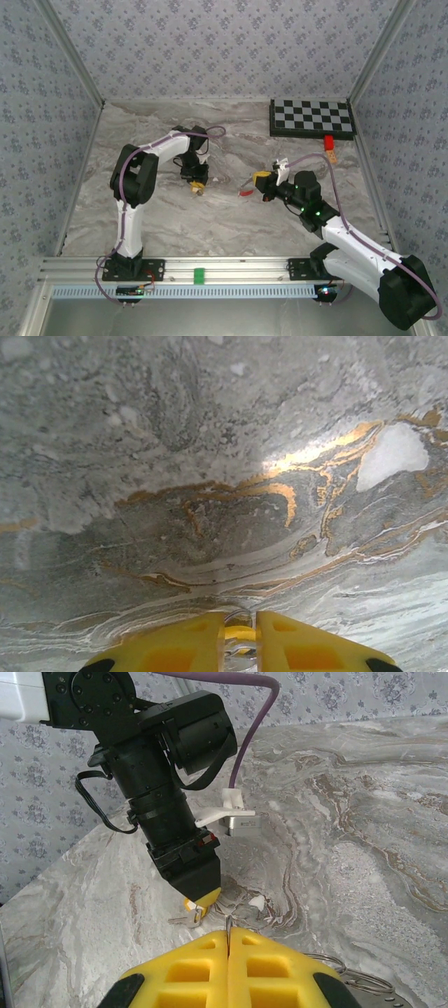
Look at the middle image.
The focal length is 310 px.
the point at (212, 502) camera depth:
7.4cm
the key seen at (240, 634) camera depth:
10.9cm
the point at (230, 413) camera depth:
6.3cm
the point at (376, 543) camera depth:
9.8cm
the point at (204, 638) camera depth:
7.3cm
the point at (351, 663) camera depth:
6.0cm
